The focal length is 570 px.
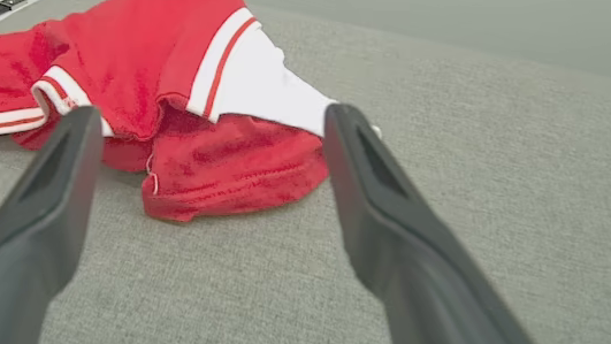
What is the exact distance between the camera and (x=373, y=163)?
95 mm

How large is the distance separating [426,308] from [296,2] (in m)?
0.718

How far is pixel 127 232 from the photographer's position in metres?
0.267

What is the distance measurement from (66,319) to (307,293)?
10.5 cm

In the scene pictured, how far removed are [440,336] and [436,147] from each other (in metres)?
0.297

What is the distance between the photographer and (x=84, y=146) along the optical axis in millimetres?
88

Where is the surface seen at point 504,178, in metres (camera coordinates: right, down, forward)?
(0.110, 0.002, 0.349)

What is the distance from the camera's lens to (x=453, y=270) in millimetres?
76

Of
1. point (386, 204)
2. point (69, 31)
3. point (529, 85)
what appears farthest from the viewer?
point (529, 85)

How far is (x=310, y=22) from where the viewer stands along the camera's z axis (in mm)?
487

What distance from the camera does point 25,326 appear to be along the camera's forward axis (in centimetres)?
7.0

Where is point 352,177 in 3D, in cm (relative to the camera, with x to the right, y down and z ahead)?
(0.7, 0.1, 9.0)

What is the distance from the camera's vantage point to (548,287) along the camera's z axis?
0.294 metres

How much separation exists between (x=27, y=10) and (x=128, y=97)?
0.894 feet

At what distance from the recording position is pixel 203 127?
0.885ft

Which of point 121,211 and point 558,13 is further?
point 558,13

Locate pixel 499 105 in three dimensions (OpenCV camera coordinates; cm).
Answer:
(13.1, -4.7, 41.5)

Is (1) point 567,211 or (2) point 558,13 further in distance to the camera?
(2) point 558,13

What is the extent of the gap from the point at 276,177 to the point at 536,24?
549 mm

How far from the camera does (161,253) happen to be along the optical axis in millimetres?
264

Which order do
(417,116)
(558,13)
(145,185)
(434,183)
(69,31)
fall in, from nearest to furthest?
1. (145,185)
2. (69,31)
3. (434,183)
4. (417,116)
5. (558,13)

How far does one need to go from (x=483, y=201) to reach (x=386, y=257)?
261mm

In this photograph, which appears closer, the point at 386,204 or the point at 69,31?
the point at 386,204
